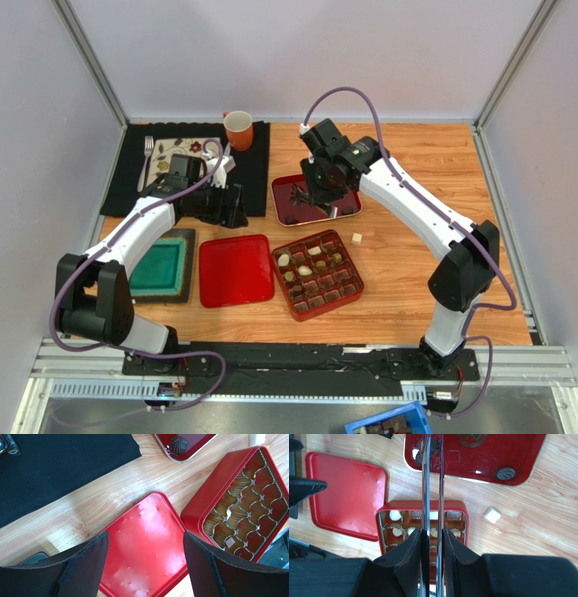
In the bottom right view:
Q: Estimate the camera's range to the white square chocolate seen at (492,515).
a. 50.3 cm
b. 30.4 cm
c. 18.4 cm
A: b
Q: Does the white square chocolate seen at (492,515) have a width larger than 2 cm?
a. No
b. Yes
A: b
